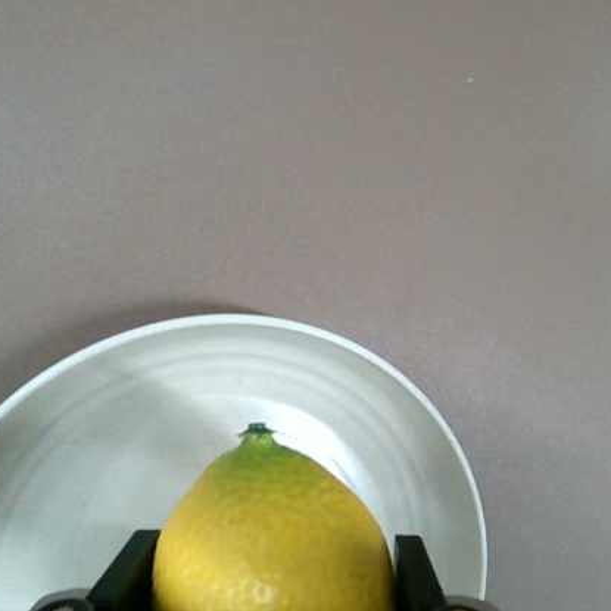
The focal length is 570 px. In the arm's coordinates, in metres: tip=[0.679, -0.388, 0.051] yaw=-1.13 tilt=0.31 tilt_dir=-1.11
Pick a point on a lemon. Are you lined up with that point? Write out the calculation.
Lemon: at (271, 583)
Spot straight below the gripper: (277, 575)
Error right in the image ≈ -0.011 m
Error up in the image ≈ 0.019 m
Image right, in the arm's axes = (cos(yaw), sin(yaw)) = (cos(-1.13), sin(-1.13)) = (0.427, -0.904)
Image up, in the arm's axes = (-sin(yaw), cos(yaw)) = (0.904, 0.427)
Move = error right · image right + error up · image up = -0.011 · (0.427, -0.904) + 0.019 · (0.904, 0.427) = (0.012, 0.018) m
Target = tip + move = (0.679, -0.388) + (0.012, 0.018) = (0.691, -0.370) m
Length of the move = √(0.012² + 0.018²) = 0.022 m
Lined up (within 0.02 m)? 0.022 ≥ 0.02, so no
